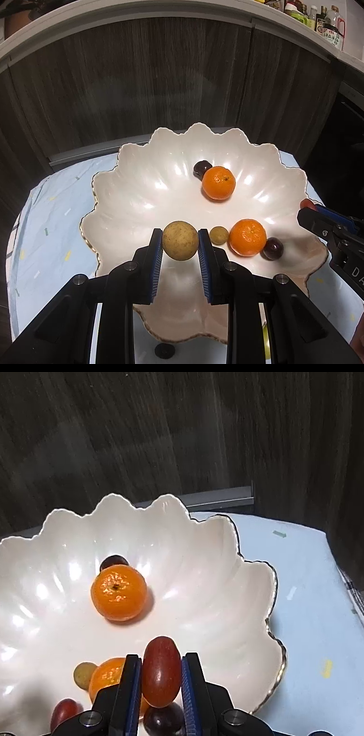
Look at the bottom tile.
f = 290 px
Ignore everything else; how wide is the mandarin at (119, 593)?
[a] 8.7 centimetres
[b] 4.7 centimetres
b

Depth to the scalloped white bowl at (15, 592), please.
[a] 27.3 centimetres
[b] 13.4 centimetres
a

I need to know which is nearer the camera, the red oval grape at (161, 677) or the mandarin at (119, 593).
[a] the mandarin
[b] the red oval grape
b

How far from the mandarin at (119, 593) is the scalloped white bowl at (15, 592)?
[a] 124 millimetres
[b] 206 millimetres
a

